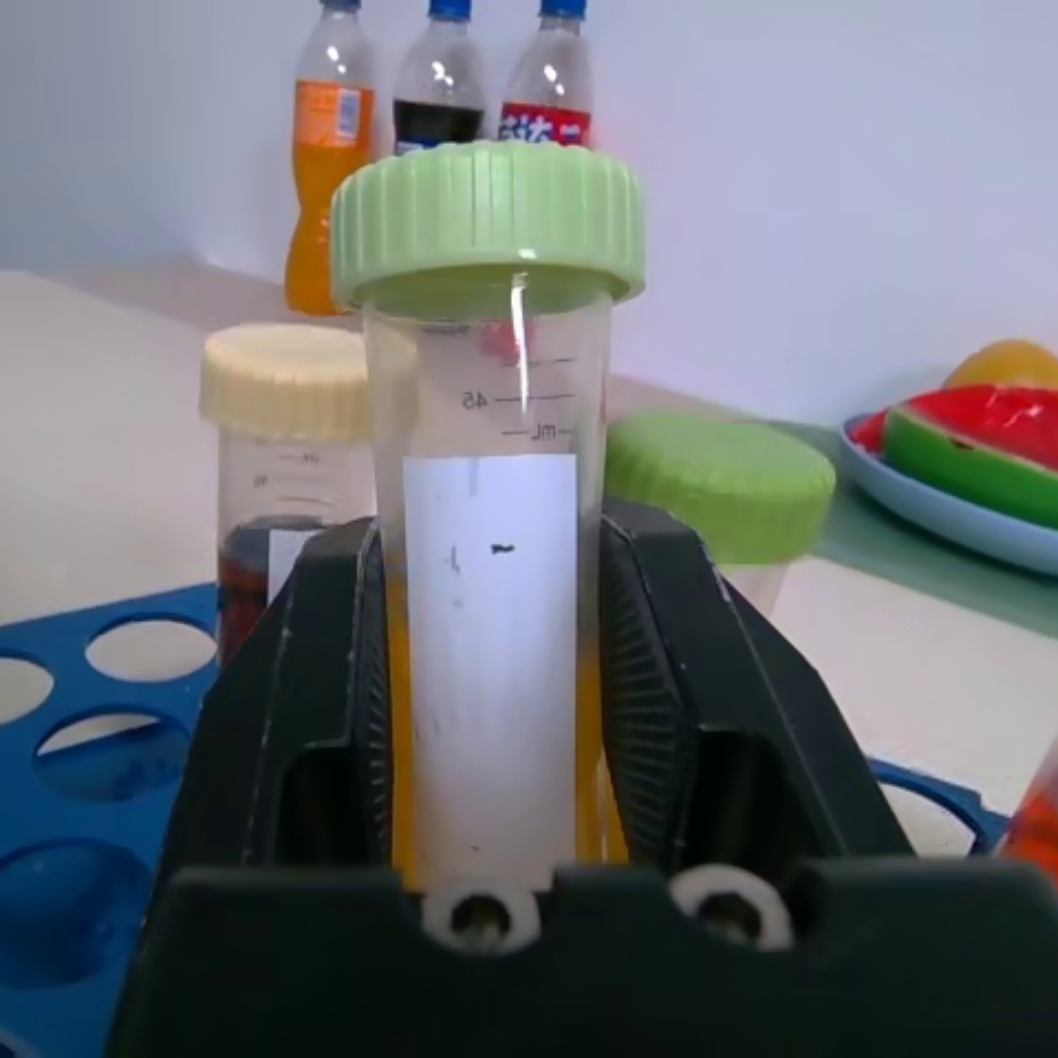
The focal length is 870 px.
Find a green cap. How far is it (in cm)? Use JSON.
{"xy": [527, 208], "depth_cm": 8.0}
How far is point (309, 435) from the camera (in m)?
0.14
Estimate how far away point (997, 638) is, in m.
0.34
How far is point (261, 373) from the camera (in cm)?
14.0
